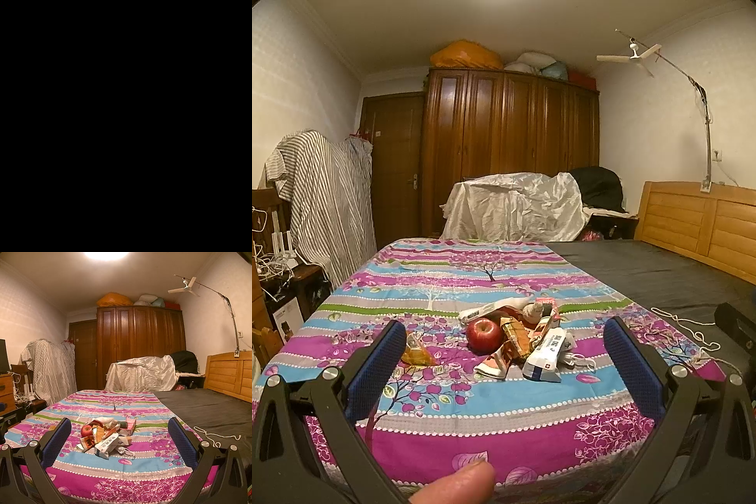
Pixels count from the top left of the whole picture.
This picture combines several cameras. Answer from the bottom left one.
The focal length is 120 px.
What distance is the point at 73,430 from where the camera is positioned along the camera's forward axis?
20.01 inches

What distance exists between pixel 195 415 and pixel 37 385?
182.1cm

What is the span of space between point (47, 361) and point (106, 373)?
1166 mm

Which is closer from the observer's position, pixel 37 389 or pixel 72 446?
pixel 72 446

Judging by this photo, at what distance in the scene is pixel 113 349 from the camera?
7.632 ft

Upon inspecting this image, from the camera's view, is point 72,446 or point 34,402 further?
point 34,402

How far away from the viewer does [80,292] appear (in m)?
1.879

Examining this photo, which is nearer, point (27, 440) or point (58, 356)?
point (27, 440)

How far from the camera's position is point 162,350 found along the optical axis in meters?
2.320

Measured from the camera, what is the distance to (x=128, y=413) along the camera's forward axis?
2.624 feet

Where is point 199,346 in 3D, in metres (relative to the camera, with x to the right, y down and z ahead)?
(1.306, -0.583, 1.766)

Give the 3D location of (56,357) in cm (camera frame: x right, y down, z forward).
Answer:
(-121.2, -36.8, 180.8)

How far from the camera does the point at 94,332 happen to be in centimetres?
276.9

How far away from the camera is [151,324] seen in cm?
229.1

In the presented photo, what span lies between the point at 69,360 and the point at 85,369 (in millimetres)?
483

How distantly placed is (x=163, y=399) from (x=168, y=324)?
1855mm

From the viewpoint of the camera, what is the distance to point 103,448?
1.107 feet
